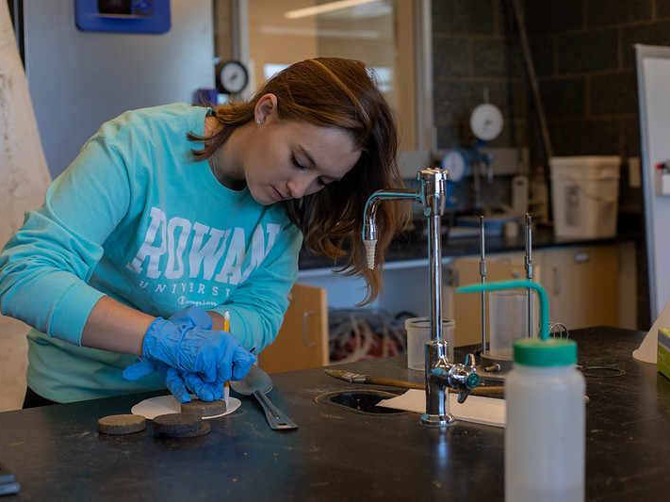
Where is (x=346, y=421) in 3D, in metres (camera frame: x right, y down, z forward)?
(0.02, 0.26, 1.29)

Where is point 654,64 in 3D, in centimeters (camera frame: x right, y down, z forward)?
(131, -77, 354)

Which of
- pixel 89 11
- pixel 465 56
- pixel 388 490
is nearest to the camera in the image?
pixel 388 490

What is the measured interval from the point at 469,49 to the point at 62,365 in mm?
3214

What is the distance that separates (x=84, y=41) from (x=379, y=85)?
1.53m

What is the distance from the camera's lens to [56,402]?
5.15ft

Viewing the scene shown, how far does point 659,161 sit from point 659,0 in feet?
2.63

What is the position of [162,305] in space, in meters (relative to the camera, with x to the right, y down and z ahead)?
(-0.31, 0.10, 1.56)

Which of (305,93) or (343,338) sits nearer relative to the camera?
(305,93)

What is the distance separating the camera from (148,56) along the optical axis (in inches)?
111

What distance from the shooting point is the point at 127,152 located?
1447 millimetres

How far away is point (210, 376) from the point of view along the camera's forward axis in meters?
1.34

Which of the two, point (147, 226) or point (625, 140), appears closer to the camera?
point (147, 226)

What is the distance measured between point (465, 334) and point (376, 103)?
6.64 ft

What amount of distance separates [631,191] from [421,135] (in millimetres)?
1021

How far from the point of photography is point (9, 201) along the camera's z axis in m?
2.40

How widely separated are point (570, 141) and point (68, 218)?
134 inches

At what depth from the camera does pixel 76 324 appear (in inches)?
51.9

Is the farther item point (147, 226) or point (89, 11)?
point (89, 11)

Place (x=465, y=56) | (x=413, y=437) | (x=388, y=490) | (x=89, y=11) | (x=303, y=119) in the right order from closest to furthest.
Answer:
1. (x=388, y=490)
2. (x=413, y=437)
3. (x=303, y=119)
4. (x=89, y=11)
5. (x=465, y=56)

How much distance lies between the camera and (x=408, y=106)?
4.18 metres

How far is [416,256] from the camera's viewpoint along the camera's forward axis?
3.45 meters

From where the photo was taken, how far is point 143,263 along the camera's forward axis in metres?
1.52
